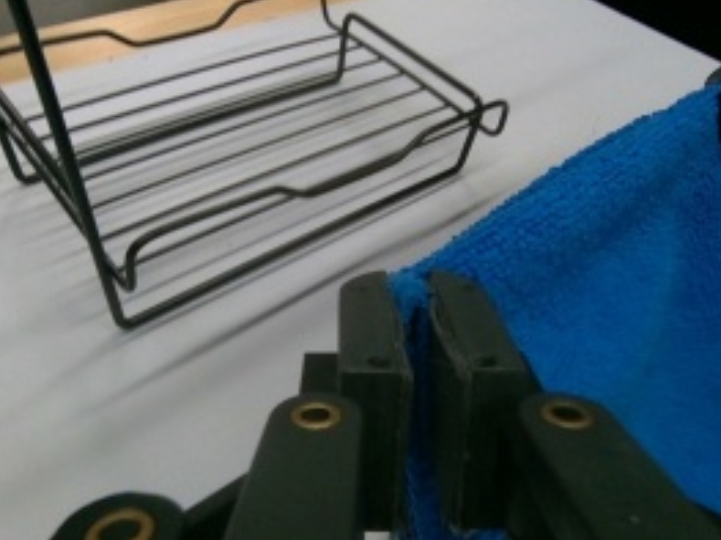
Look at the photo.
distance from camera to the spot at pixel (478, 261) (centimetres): 11
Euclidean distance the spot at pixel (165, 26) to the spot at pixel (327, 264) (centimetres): 28
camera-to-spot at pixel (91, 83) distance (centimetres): 35
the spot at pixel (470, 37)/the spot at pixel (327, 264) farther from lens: spot at pixel (470, 37)
